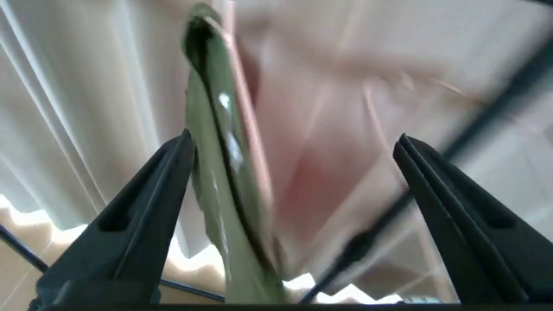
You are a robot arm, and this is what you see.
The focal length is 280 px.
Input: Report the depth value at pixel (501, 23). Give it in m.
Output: Roughly 0.319 m.
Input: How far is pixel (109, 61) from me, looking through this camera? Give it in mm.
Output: It's about 402 mm away.
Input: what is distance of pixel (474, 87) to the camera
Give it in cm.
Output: Close to 38.8 cm.
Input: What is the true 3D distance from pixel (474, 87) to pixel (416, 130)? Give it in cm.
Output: Somewhere around 9.6 cm.
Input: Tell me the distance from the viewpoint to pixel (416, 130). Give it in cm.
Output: Around 44.6 cm.
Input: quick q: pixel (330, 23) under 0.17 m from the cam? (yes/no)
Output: no
